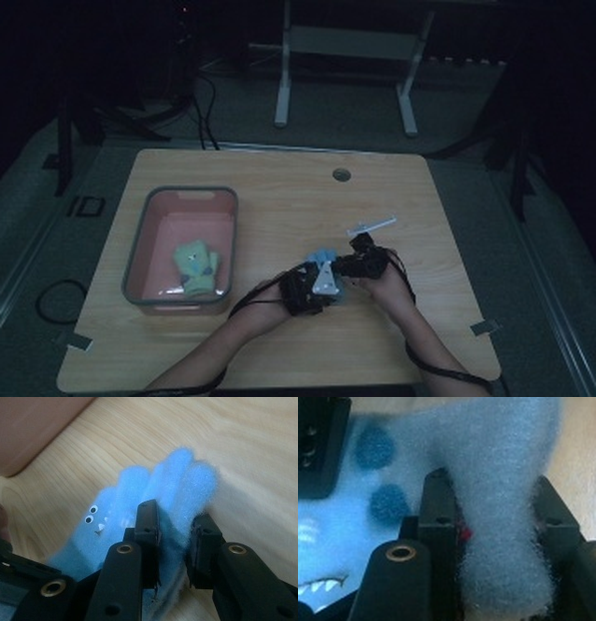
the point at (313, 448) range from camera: 10.6 cm
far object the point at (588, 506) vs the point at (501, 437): The point at (588, 506)
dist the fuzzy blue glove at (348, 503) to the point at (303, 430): 2.4 cm
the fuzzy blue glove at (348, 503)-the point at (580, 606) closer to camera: The point at (580, 606)
